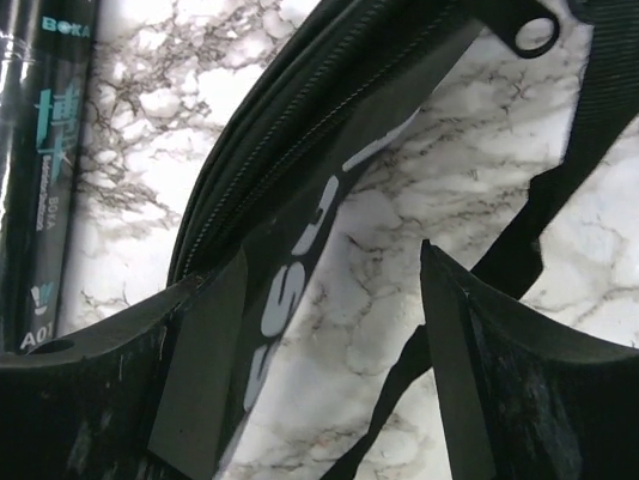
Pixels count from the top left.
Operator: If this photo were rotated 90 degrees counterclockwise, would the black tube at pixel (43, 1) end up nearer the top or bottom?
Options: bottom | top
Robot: bottom
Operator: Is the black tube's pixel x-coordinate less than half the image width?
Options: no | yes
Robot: yes
